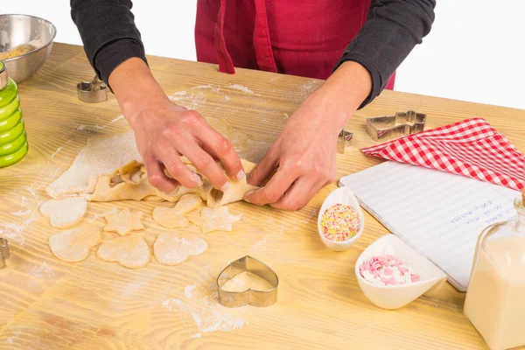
**Question:** Quick one: the lined notepad nearer the lens than the white ceramic bowl at pixel (401, 290)? Write 1 for yes and 0 for no.
**Answer:** 0

**Question:** Is the spot at (345, 170) located more distant from the camera compared to the spot at (259, 25)? Write 1 for yes and 0 for no.
**Answer:** 0

**Question:** What's the distance to the spot at (329, 3) from the camera position (m)? A rough figure will do. Reply in plain English.
**Answer:** Looks like 1.4 meters.

**Question:** please estimate depth for the spot at (165, 80)
(Unit: m) A rough figure will do. Reply in plain English.
**Answer:** Estimated at 1.5 meters.

**Question:** If you measured straight from the spot at (165, 80) to the spot at (259, 25) with a ruler, what would you get (m)? A rough figure will do. Reply in plain English.
**Answer:** Roughly 0.2 meters.

